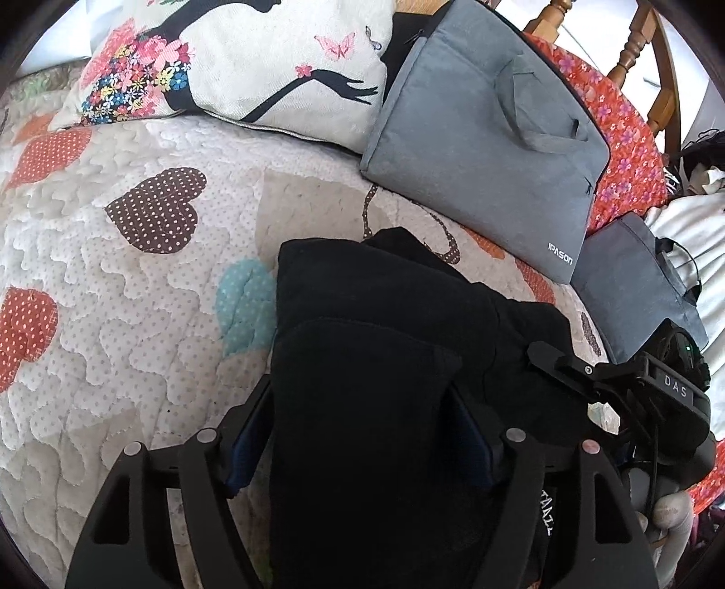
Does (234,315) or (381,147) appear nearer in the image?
(234,315)

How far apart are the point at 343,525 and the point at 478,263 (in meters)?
0.253

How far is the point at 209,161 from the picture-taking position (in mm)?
174

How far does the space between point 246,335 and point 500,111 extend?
1.090 feet

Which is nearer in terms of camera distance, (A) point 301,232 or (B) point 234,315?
(B) point 234,315

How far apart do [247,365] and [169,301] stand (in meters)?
0.052

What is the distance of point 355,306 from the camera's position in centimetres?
11.8

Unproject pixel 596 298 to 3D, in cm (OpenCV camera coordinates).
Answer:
(44.3, -1.1, 38.7)

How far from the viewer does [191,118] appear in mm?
185

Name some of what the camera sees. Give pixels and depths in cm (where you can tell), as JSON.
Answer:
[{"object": "heart-patterned quilt", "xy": [113, 295]}, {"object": "gray laptop bag", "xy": [490, 135], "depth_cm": 24.2}, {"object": "black pants", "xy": [385, 362], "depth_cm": 10.3}]

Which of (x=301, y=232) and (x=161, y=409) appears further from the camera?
(x=301, y=232)

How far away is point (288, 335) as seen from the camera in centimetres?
10.8

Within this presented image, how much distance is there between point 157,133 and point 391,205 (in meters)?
0.232

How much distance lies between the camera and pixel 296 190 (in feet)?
0.653

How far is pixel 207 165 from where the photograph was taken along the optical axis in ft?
0.562

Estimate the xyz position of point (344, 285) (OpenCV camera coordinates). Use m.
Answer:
(-0.007, -0.009, 0.126)

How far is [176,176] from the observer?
15.3 centimetres

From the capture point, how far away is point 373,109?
0.732ft
